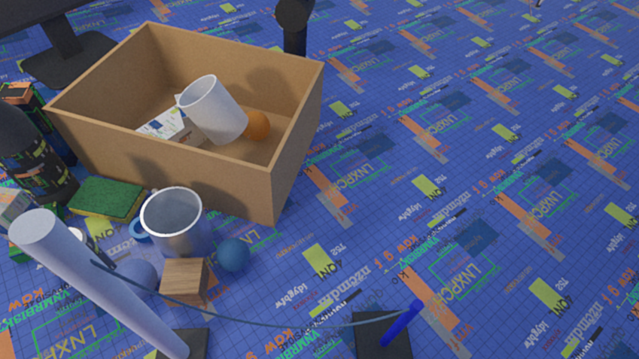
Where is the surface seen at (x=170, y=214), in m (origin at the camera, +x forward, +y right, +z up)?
(0.625, -0.265, -0.063)

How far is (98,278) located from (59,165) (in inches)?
18.41

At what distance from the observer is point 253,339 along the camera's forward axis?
544mm

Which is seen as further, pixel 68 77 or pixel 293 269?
pixel 68 77

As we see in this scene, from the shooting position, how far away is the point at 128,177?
2.231ft

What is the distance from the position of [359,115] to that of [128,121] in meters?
0.53

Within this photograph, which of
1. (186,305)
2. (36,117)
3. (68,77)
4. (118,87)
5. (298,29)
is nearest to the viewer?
(186,305)

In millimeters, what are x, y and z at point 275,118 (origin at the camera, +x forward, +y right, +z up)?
(840, -105, 145)

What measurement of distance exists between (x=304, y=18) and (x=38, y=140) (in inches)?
21.61

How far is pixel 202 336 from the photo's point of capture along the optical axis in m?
0.53

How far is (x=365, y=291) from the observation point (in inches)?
23.71

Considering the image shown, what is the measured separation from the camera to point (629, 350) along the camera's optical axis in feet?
1.88

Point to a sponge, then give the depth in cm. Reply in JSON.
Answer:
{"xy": [107, 199], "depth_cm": 64.9}

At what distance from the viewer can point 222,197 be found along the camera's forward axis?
63.1 cm

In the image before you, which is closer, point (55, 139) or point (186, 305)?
point (186, 305)

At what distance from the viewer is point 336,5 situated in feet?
3.92

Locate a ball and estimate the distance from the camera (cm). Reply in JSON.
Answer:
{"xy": [232, 254], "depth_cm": 56.9}

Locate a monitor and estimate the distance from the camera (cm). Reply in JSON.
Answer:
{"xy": [50, 15], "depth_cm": 82.5}

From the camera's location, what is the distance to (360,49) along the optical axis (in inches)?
41.22

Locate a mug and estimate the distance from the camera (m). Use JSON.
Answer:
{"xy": [175, 218], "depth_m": 0.641}

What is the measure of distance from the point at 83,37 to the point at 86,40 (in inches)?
0.75
